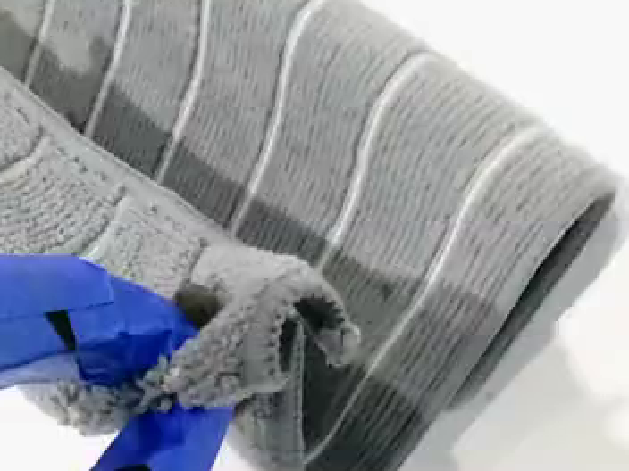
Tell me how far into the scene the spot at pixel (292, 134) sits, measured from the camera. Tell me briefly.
Maybe 7.1 inches.
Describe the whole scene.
A grey ribbed cloth with pale stripes lies on a white surface. Blue gripper fingers at the lower left are holding a fluffy, bunched-up part of grey fabric. A shadow falls across part of the cloth.
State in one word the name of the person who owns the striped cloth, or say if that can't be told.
Unknown
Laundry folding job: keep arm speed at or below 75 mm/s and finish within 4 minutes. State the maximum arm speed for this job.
75 mm/s
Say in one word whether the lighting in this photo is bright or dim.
Bright
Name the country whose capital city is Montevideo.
Montevideo is the capital of Uruguay.
